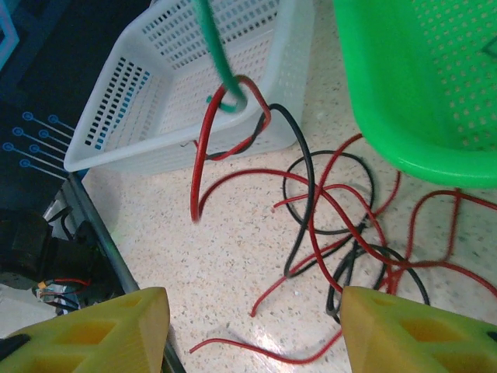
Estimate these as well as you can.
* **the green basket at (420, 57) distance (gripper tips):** 265 mm
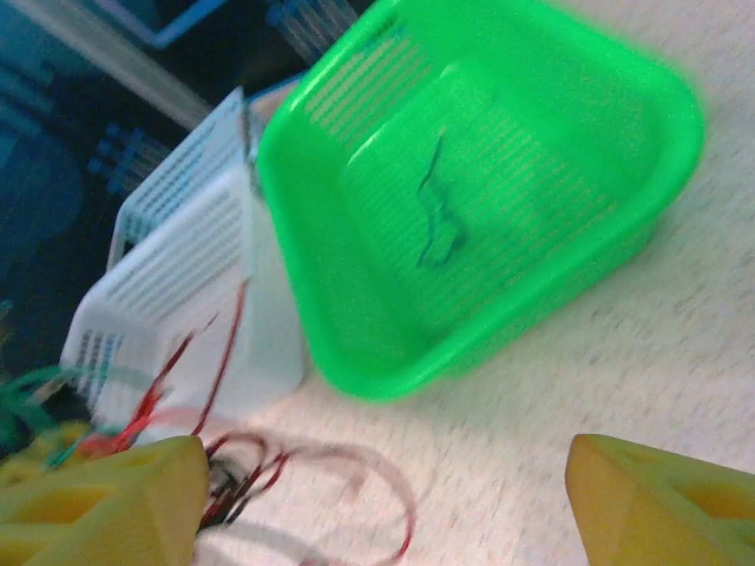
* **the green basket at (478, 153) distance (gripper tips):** 375 mm
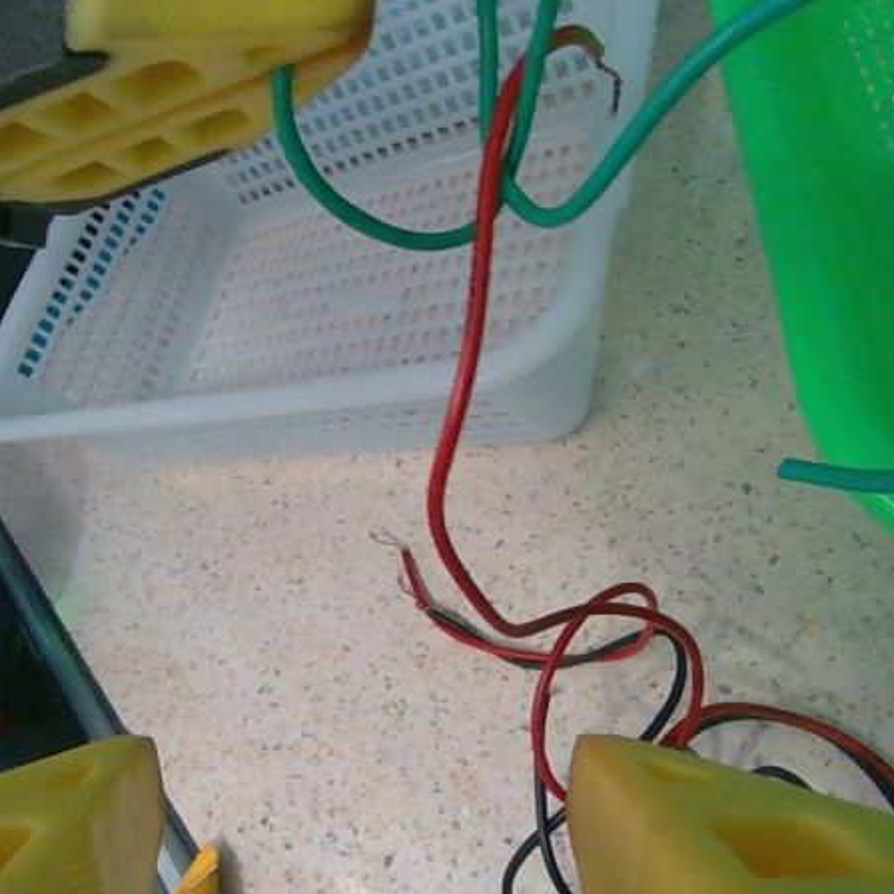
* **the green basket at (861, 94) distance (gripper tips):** 373 mm
